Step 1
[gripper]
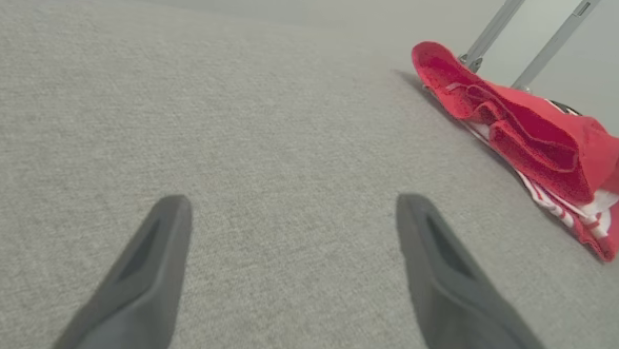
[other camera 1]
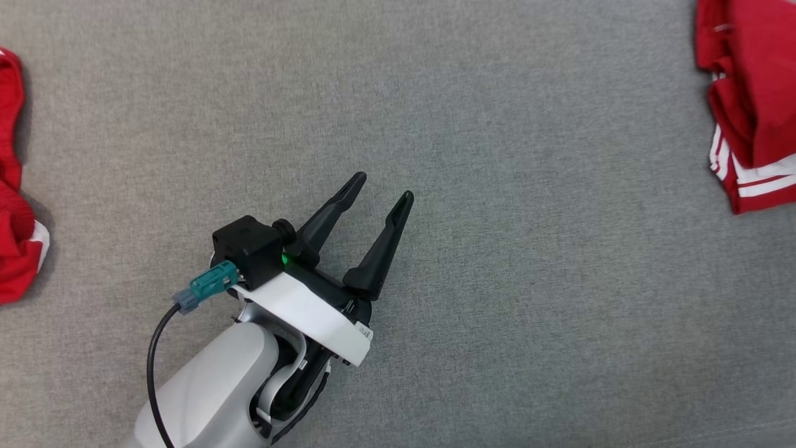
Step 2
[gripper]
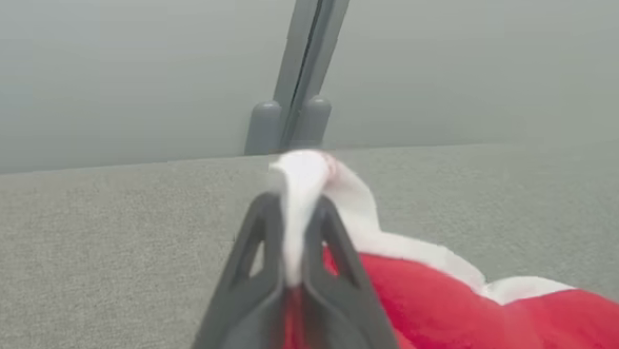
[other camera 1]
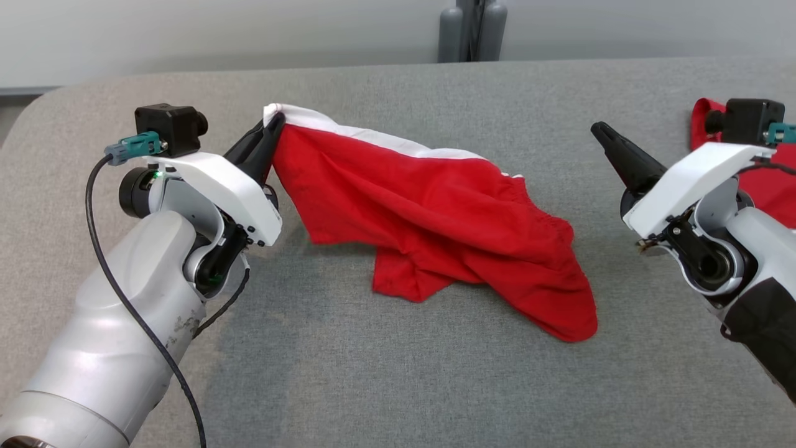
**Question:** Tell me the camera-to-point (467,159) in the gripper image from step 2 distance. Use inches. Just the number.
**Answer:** 17.5

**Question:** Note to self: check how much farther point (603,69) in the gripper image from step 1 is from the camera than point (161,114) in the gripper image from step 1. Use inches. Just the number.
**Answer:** 31.3

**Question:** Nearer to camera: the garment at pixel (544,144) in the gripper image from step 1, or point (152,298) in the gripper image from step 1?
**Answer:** point (152,298) in the gripper image from step 1

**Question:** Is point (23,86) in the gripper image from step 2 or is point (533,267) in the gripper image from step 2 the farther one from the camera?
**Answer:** point (23,86) in the gripper image from step 2

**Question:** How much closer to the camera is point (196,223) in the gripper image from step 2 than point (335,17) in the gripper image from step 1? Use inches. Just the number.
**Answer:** 20.2

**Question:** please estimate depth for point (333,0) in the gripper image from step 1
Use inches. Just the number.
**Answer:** 31.5

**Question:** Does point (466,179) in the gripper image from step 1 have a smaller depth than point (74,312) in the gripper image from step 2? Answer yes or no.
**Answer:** No

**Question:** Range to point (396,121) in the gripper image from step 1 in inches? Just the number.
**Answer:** 14.1

